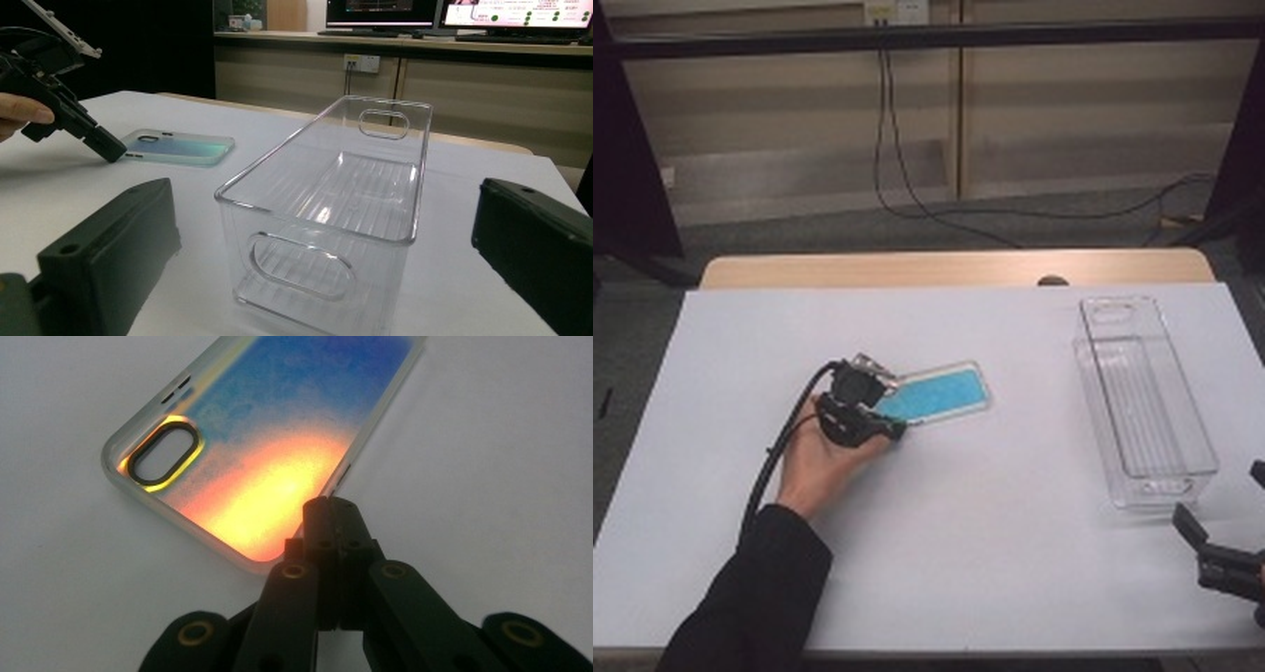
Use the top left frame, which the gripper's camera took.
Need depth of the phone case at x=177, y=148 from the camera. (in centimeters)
roughly 39.4 cm
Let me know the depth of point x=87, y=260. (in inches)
roughly 2.0 in
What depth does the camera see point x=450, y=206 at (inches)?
roughly 11.1 in
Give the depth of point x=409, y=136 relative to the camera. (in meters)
roughly 0.346 m
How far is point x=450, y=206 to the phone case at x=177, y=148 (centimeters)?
roughly 32.3 cm
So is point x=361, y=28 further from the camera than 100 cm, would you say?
yep
